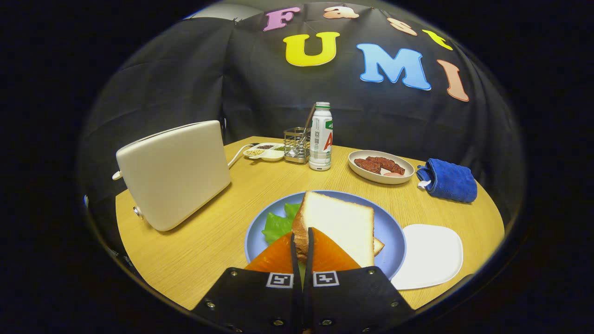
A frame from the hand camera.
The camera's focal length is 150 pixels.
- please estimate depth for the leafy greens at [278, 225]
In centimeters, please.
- 19.3 centimetres
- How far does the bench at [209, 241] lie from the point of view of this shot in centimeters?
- 18.0 centimetres
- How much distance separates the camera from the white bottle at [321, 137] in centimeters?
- 37.4 centimetres
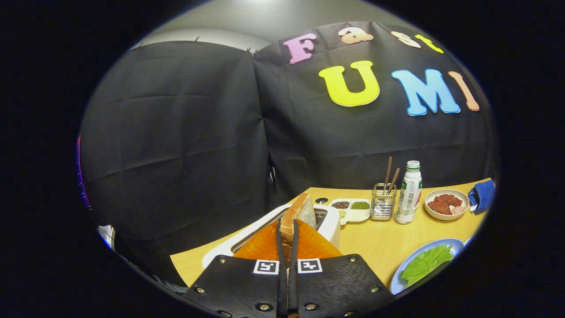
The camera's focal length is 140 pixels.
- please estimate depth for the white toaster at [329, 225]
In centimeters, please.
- 16.9 centimetres
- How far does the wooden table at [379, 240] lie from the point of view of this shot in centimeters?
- 26.5 centimetres
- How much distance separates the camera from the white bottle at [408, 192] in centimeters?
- 26.3 centimetres
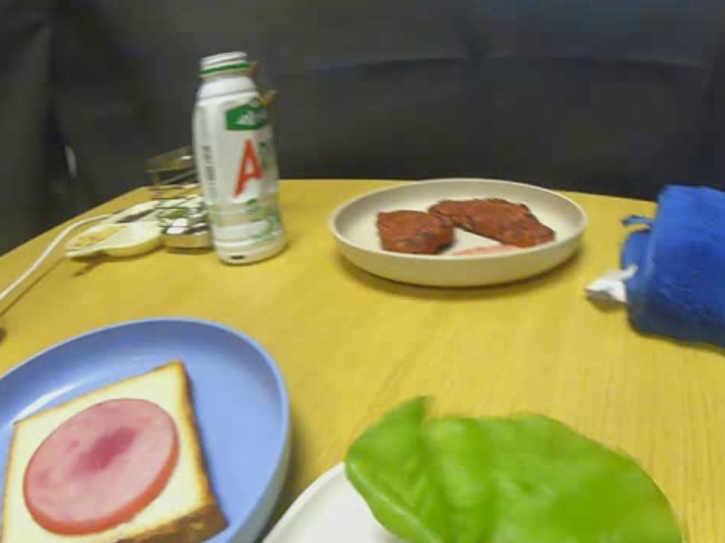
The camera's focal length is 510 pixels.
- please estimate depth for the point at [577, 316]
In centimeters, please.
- 30.0 centimetres
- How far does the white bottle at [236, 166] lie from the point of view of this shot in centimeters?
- 40.6 centimetres
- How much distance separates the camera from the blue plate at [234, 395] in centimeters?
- 24.1 centimetres
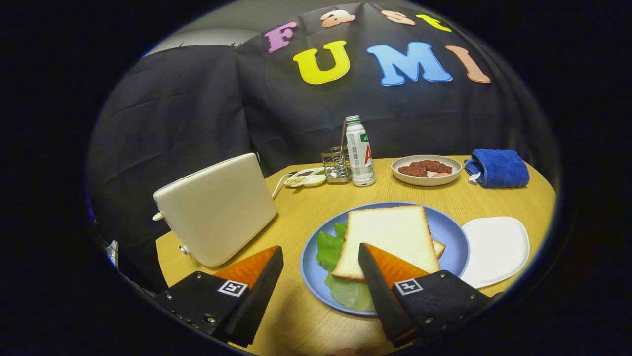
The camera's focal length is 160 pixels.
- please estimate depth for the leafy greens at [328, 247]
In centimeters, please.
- 19.5 centimetres
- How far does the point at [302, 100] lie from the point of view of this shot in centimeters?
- 76.1 centimetres
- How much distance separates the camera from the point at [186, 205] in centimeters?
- 16.6 centimetres
